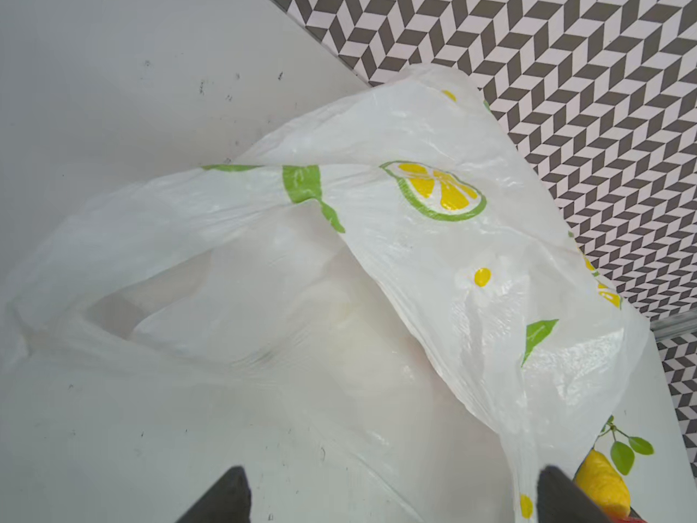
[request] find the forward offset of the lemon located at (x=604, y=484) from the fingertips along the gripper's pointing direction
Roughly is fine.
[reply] ~0.18 metres.
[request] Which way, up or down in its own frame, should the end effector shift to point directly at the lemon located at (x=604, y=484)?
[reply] Down.
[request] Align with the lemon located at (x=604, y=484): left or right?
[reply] Right.
